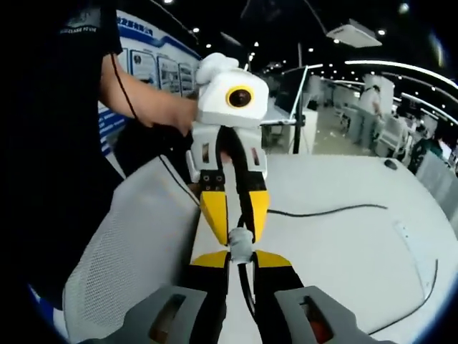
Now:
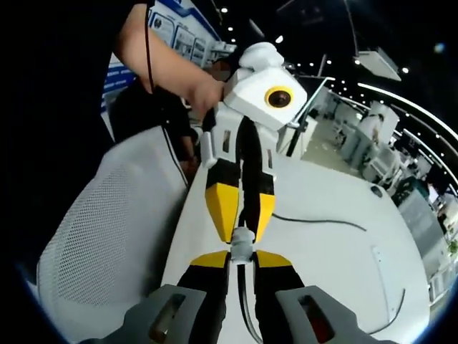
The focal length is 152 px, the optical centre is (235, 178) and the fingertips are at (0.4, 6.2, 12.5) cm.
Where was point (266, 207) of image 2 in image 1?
[259, 203]
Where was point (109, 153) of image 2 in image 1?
[118, 188]
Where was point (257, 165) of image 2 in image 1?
[243, 166]
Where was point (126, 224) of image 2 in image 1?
[145, 249]
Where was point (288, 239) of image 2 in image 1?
[304, 234]
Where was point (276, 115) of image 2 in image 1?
[244, 114]
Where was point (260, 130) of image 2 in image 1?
[240, 132]
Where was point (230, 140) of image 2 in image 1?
[209, 151]
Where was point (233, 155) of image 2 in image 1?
[214, 163]
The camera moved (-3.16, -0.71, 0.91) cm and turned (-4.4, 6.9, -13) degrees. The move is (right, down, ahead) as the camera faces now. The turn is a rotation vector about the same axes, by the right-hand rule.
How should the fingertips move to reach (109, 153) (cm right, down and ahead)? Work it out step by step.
Same point in image 1: (118, 188)
Lens distortion: too large to triangulate
Estimated depth ≈ 18.3 cm
Right of the camera ≈ -20.9 cm
Down from the camera ≈ -4.2 cm
Offset = (right, down, depth) − fingertips = (-20.9, -4.2, 18.3) − (0.4, 6.2, 12.5) = (-21.3, -10.4, 5.8) cm
Is that point where the fingertips would close? no
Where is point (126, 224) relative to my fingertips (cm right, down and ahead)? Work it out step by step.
Same point in image 1: (145, 249)
Lens distortion: significant, but it mostly cancels in the depth
Without the rotation = (145, 249) rotated by (4.4, -6.9, 13) degrees = (108, 216)
Shift in x = 108 − 126 = -18 px
Pixels from centre = 108 − 235 = -127 px
Depth = (focal length × move right − pixels from centre × move ahead) ÷ shift = (152 × (-3.16) − (-127) × 0.91) ÷ (-18) = (-480.32 − (-115.57)) ÷ (-18) = -364.75 ÷ (-18) = 20.3 cm
Right of the camera ≈ -18.9 cm
Down from the camera ≈ 7.9 cm
Offset = (right, down, depth) − fingertips = (-18.9, 7.9, 20.3) − (0.4, 6.2, 12.5) = (-19.3, 1.7, 7.8) cm
Is that point where the fingertips would close? no
